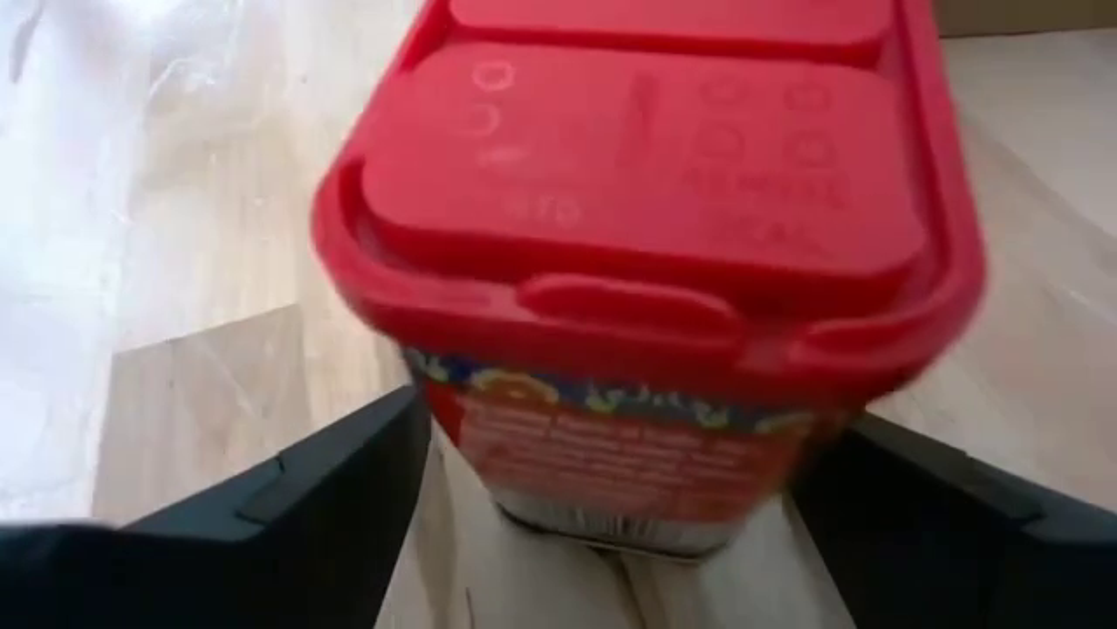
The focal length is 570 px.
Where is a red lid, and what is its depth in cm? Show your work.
Location: (646, 193)
Edges: (318, 201), (969, 201)
Apparent span = 969 - 318 = 651 px
True span ≈ 6.1 cm
Distance from the camera = focal length × true span / apparent span = 570 × 6.1 / 651 = 5.3 cm
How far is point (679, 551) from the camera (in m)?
0.10
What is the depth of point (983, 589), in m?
0.06
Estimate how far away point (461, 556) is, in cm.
10.4
